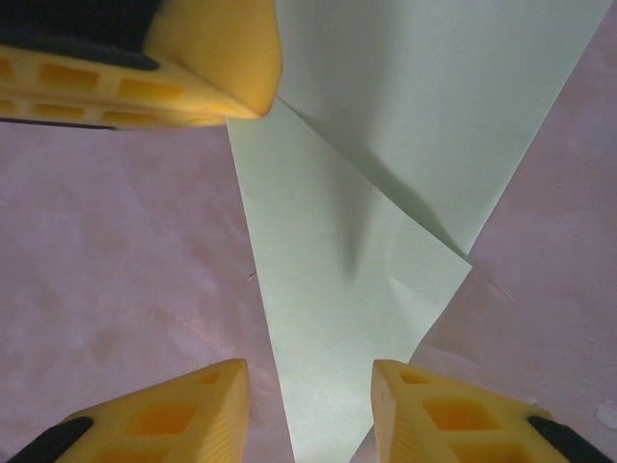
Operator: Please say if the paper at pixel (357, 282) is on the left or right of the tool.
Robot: right
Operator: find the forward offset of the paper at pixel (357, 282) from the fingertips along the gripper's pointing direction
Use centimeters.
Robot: 4 cm
